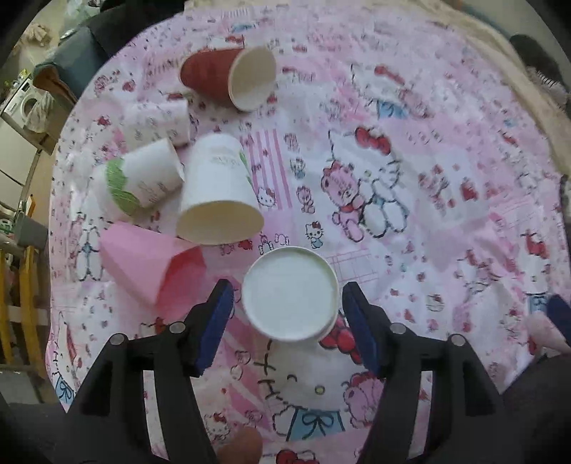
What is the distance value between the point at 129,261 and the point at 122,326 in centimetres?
9.4

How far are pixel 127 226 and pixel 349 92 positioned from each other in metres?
0.313

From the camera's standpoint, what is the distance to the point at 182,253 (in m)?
0.144

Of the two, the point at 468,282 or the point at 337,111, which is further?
the point at 337,111

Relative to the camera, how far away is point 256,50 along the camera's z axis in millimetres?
185

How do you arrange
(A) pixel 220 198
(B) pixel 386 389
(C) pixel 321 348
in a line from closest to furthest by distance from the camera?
1. (B) pixel 386 389
2. (A) pixel 220 198
3. (C) pixel 321 348

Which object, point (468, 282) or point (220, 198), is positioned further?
point (468, 282)

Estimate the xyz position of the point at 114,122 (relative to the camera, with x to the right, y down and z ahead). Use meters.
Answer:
(-0.273, -0.168, 0.237)

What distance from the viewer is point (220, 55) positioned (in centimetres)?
18.8

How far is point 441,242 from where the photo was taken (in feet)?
0.625

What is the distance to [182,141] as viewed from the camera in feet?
0.706

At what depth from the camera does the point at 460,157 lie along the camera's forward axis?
8.41 inches

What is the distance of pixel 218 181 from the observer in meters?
0.144

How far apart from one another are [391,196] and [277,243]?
12.7 cm

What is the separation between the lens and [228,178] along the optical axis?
0.149 metres

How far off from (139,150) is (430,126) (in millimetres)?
350

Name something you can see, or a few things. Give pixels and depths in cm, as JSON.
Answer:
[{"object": "cup", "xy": [290, 293], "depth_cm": 11.4}, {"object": "bedspread", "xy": [428, 221], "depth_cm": 19.9}]

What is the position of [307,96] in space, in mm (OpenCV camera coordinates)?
(28, -175, 253)
